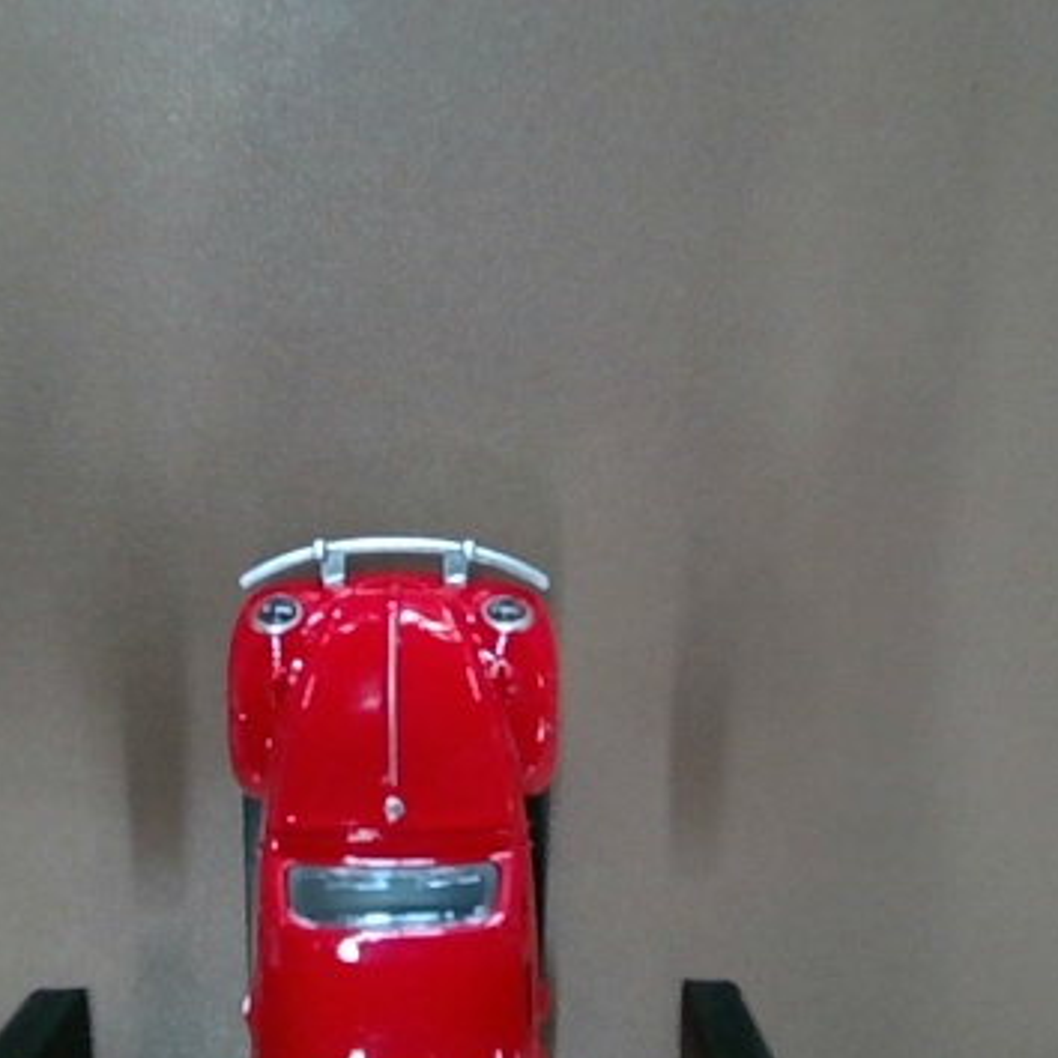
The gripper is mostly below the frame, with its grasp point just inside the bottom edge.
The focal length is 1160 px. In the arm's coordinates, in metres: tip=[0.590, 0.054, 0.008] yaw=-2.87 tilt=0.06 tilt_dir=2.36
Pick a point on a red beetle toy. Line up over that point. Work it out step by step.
Red beetle toy: at (390, 933)
Going straight down, the gripper lands at: (390, 1021)
Error right in the picture ~ 0.001 m
Error up in the picture ~ 0.023 m
Picture right, in the arm's axes = (cos(yaw), sin(yaw)) = (cos(-2.87), sin(-2.87)) = (-0.963, -0.268)
Picture up, in the arm's axes = (-sin(yaw), cos(yaw)) = (0.268, -0.963)
Move = error right * picture right + error up * picture up = 0.001 * (-0.963, -0.268) + 0.023 * (0.268, -0.963) = (0.005, -0.022) m
Target = tip + move = (0.590, 0.054) + (0.005, -0.022) = (0.595, 0.032) m
Distance to move = sqrt(0.005**2 + (-0.022)**2) = 0.023 m
Lined up to begin with (within 0.02 m)? 0.023 >= 0.02, so no
